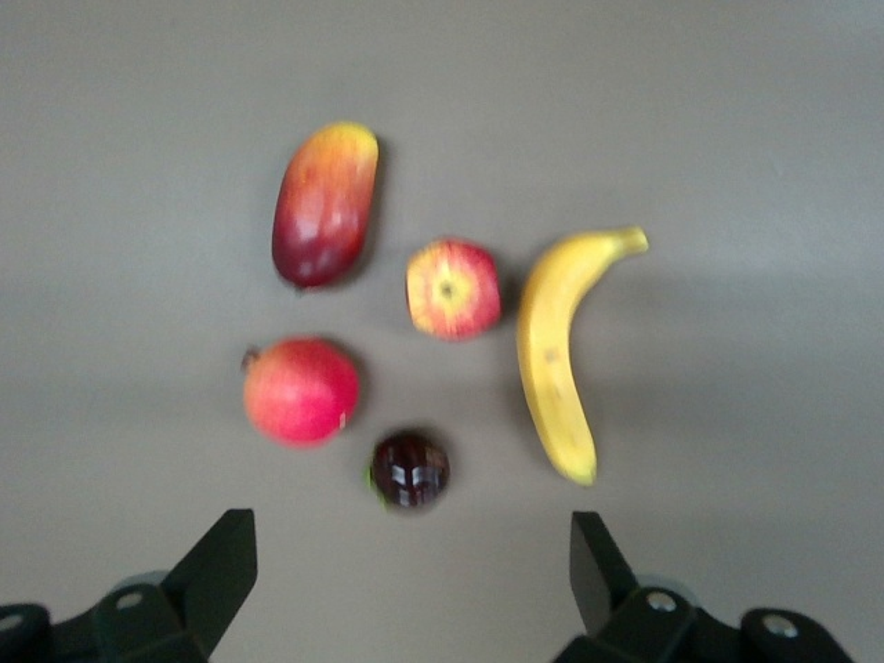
sideways offset of the banana at (x=575, y=263) from fingertips (cm): 10 to the right
TCP to the banana at (x=575, y=263) along tool axis (cm): 22
the apple at (x=452, y=289) horizontal side vs hand: right
Image-frame vertical shift to point the jaws at the apple at (x=452, y=289): up
